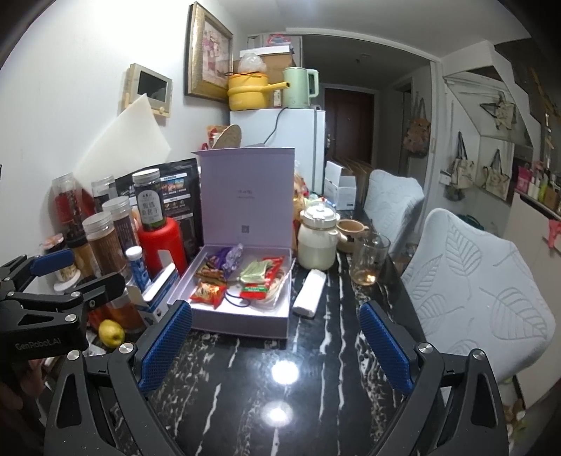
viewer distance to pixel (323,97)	318.7 centimeters
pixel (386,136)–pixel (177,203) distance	356.8 centimeters
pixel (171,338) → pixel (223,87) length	122.5 centimeters
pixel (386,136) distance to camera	292.2 centimeters
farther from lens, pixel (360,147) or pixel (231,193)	pixel (360,147)
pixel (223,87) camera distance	92.8 centimeters
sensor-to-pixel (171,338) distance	9.0 centimeters
